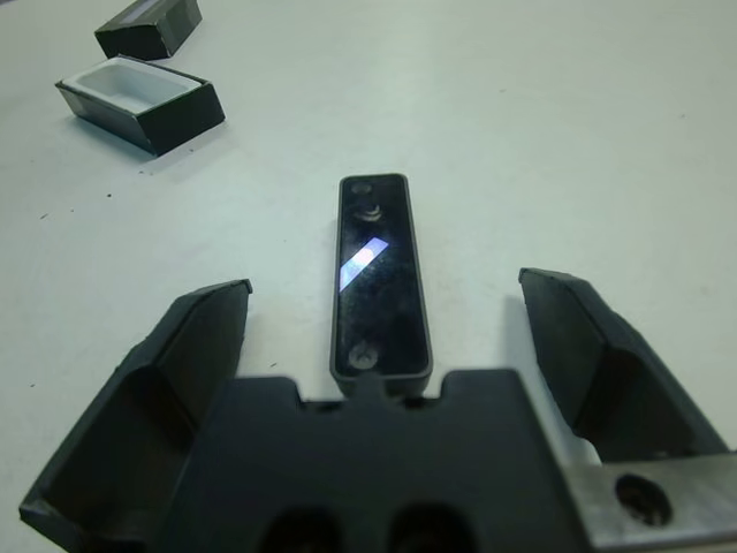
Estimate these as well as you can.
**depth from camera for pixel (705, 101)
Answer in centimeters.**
About 19.7 cm

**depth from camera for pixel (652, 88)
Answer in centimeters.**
About 20.8 cm

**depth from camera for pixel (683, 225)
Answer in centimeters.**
About 14.0 cm

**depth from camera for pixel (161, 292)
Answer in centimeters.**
About 13.3 cm

